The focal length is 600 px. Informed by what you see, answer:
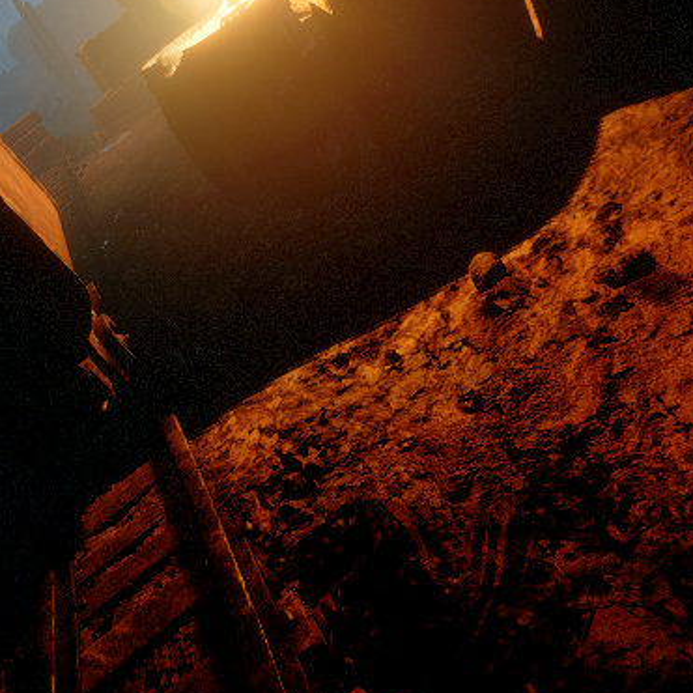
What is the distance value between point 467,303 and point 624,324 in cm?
54

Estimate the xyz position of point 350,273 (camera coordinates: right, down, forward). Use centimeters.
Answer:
(1, -32, 284)

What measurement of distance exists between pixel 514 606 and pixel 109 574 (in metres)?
1.56

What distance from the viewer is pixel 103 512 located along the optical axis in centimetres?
250

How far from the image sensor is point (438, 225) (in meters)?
2.93

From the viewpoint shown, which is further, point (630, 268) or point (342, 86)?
point (342, 86)

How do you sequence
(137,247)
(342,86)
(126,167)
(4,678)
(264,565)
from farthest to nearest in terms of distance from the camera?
(126,167) > (137,247) > (342,86) > (4,678) > (264,565)

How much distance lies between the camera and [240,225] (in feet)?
13.7

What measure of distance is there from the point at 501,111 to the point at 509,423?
238cm

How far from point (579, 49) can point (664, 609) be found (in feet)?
8.97

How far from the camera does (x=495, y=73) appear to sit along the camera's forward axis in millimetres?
3850

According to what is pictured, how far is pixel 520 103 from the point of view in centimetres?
348

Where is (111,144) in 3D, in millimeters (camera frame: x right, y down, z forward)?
(-3459, -2876, 8982)

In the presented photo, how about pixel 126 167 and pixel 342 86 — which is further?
pixel 126 167

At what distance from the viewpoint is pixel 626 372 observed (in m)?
1.77

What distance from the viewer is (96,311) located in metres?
3.23

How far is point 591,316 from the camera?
6.52ft

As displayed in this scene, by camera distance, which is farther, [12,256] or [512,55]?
[512,55]

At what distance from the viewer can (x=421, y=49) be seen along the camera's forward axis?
173 inches

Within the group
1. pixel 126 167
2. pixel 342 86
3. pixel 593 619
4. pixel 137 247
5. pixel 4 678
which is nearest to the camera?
pixel 593 619

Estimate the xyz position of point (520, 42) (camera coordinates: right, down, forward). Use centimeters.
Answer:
(98, -170, 373)

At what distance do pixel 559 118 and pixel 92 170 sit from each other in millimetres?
6932

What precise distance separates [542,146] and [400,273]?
1.01m
